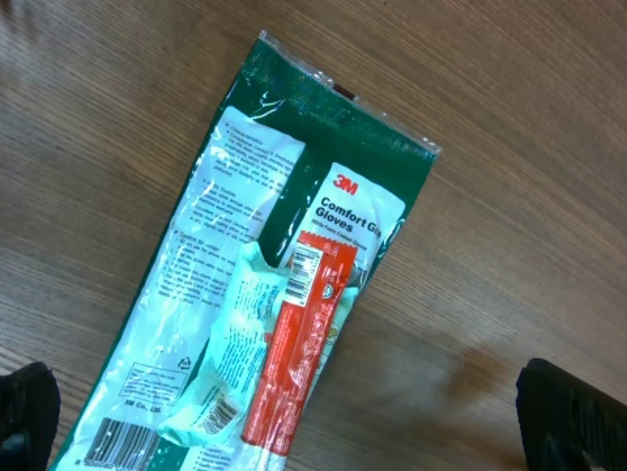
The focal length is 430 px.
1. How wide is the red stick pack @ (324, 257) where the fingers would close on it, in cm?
2.7 centimeters.
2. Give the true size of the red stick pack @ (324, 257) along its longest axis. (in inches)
4.7 inches.
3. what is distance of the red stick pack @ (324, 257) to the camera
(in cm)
22.6 centimeters.
